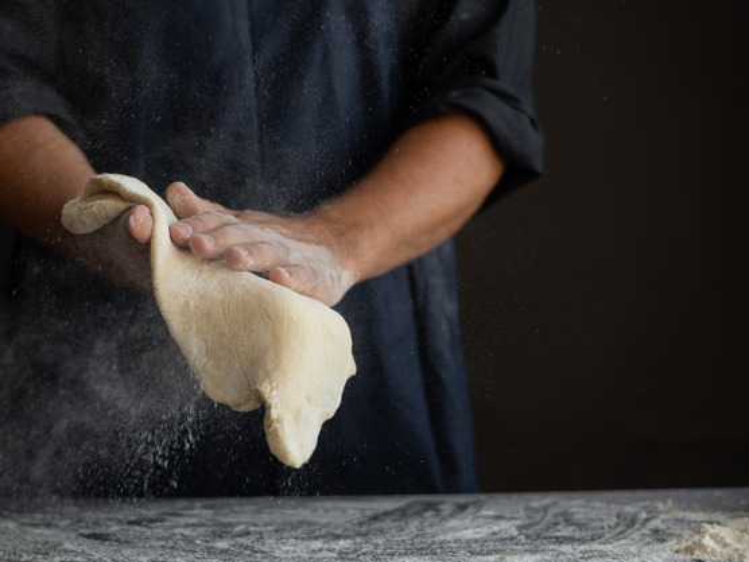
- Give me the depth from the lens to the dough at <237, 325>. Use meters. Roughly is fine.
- Roughly 1.2 m
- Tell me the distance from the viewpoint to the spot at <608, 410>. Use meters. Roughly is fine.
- Roughly 1.7 m
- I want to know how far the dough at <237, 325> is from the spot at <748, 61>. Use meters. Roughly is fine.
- Roughly 0.8 m
